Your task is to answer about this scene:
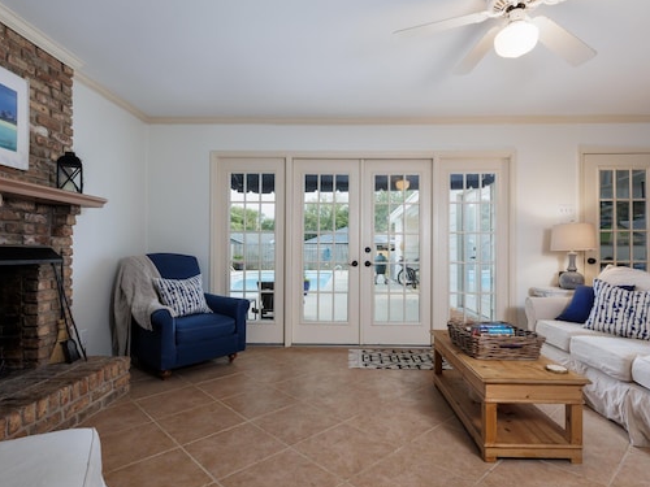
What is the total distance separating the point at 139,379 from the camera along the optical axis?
110 inches

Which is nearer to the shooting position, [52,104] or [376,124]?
[52,104]

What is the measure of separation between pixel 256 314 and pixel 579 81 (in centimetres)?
366

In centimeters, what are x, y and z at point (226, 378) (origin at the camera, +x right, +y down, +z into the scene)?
(-79, 109, 280)

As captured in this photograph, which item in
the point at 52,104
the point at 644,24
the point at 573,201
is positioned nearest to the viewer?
the point at 644,24

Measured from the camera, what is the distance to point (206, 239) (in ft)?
12.4

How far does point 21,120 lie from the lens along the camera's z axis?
230cm

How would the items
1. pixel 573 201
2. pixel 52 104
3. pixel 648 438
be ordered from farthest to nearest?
pixel 573 201 > pixel 52 104 > pixel 648 438

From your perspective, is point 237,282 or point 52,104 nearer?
point 52,104

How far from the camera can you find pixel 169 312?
2.78 meters

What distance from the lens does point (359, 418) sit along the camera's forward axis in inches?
82.6

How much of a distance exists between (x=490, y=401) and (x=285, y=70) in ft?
8.64

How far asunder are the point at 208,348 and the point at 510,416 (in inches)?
89.3

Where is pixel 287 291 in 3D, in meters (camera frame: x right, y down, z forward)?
(-0.39, 0.52, 3.70)

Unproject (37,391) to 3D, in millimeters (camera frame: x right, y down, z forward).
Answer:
(-1547, 800, 1906)

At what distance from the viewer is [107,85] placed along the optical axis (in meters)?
3.06

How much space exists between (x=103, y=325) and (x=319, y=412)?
2139 mm

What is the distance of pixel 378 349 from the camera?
11.6ft

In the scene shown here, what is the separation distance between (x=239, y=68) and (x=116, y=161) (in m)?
1.51

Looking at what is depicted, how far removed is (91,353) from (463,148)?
3.99m

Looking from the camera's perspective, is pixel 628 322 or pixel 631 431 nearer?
pixel 631 431

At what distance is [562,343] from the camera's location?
2.47 metres

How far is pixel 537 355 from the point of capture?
6.19ft
